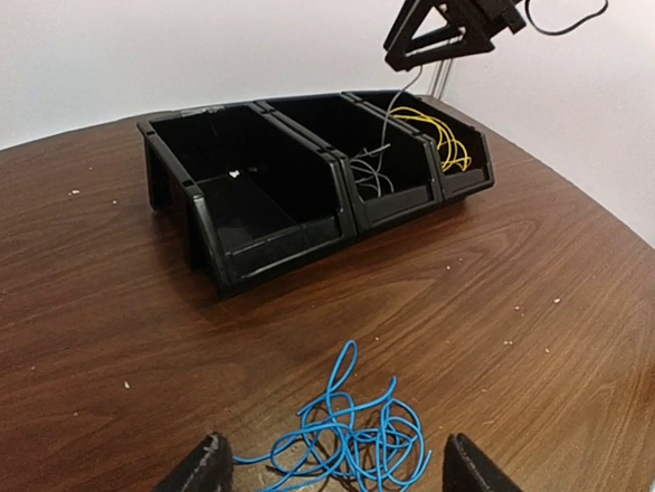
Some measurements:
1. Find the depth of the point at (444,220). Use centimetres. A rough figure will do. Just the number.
40
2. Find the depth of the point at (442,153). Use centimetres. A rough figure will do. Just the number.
44
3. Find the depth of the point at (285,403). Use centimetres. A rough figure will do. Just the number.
21
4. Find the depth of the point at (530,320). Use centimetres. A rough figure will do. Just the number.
30
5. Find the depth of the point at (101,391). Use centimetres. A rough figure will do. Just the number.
19
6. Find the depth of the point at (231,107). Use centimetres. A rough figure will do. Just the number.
34
